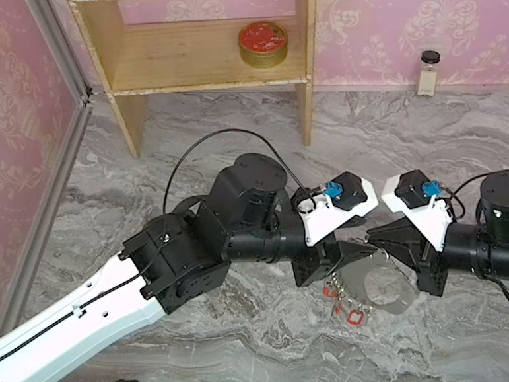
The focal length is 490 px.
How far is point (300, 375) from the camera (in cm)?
81.0
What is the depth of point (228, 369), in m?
0.816
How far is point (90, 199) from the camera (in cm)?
103.6
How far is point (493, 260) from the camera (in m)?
0.522
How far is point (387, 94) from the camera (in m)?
1.232
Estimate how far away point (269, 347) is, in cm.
83.8
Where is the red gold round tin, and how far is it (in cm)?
(262, 45), 96.5 cm
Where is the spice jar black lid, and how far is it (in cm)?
(429, 59), 117.3 cm
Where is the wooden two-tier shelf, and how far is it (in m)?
(136, 61), 0.990 m
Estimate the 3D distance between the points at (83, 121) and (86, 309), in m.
0.851
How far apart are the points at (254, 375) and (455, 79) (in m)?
0.851
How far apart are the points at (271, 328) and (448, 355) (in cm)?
30.4
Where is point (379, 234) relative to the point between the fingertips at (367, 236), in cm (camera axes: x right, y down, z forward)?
1.3, -0.6, -1.6
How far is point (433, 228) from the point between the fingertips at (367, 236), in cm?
9.3
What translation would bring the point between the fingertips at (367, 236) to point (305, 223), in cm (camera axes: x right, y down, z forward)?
-8.0, -2.8, -6.6
